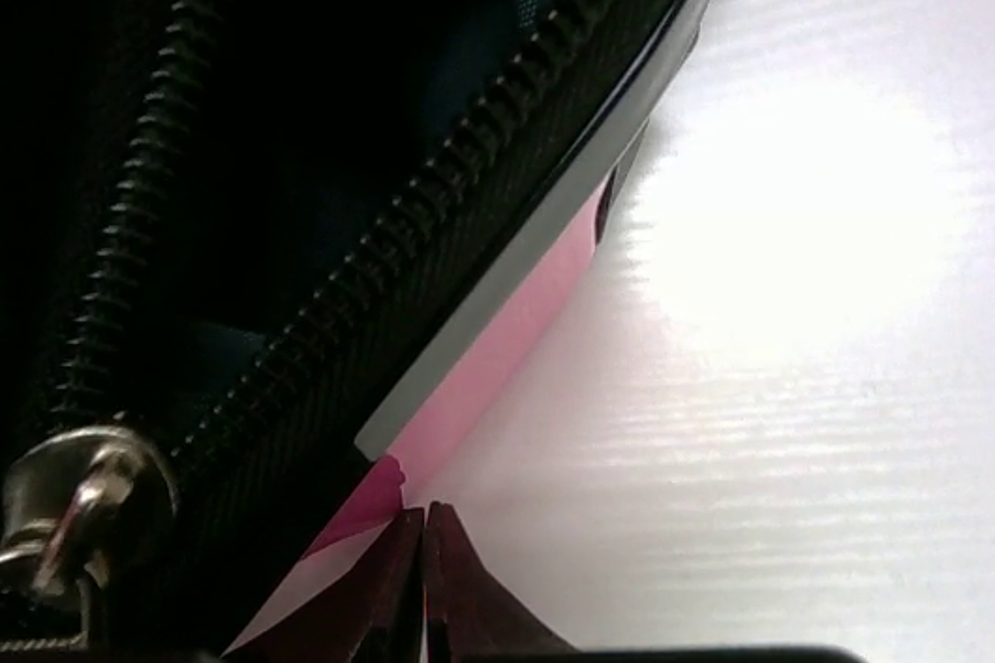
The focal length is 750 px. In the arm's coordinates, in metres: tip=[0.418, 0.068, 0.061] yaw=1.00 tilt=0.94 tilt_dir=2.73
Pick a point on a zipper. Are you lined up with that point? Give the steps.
Zipper: at (395, 284)
Where the gripper would land, going straight down: (456, 512)
Error right in the picture ≈ 0.008 m (as if seen from straight overhead; perspective puts the point's pixel left of the landing spot)
Error up in the picture ≈ 0.037 m
Picture right, in the arm's axes = (cos(yaw), sin(yaw)) = (cos(1.00), sin(1.00)) = (0.540, 0.841)
Picture up, in the arm's axes = (-sin(yaw), cos(yaw)) = (-0.841, 0.540)
Move = error right · picture right + error up · picture up = 0.008 · (0.540, 0.841) + 0.037 · (-0.841, 0.540) = (-0.027, 0.027) m
Target = tip + move = (0.418, 0.068) + (-0.027, 0.027) = (0.391, 0.095) m
Distance to move = √((-0.027)² + 0.027²) = 0.038 m
Lined up (within 0.02 m)? 0.038 ≥ 0.02, so no
